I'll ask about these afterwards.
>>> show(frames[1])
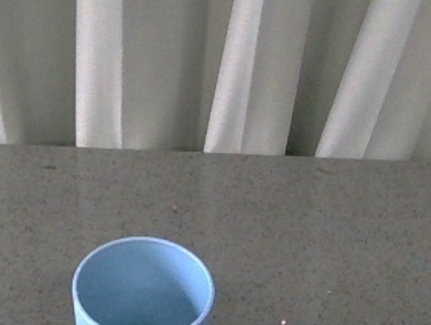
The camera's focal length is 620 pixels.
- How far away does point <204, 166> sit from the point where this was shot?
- 636 millimetres
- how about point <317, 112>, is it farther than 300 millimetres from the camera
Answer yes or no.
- yes
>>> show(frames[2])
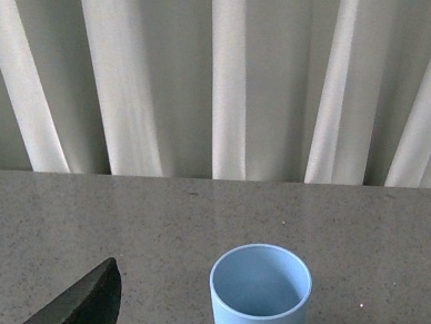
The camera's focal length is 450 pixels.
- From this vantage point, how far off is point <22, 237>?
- 555 millimetres
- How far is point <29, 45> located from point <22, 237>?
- 231 millimetres
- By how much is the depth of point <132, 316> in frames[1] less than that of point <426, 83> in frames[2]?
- 139 millimetres
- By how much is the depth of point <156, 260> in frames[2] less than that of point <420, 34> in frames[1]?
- 80 millimetres
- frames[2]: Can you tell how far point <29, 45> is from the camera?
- 558 millimetres
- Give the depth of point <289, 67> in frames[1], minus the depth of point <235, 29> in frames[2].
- 78 millimetres
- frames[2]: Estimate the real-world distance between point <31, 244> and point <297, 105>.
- 377 millimetres
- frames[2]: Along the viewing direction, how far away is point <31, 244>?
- 542 millimetres
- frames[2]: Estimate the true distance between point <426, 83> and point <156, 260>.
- 388 millimetres
